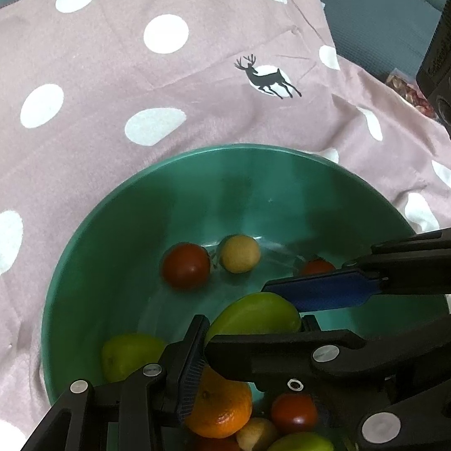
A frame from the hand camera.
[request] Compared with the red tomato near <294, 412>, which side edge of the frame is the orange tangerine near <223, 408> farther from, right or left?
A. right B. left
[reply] A
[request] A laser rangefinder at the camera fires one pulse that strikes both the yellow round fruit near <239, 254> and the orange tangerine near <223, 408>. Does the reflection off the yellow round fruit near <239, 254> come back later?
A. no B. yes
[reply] B
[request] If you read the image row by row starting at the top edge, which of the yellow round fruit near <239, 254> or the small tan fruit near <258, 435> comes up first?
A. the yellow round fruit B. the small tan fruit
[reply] A
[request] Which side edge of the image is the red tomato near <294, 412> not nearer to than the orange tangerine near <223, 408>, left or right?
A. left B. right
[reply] A
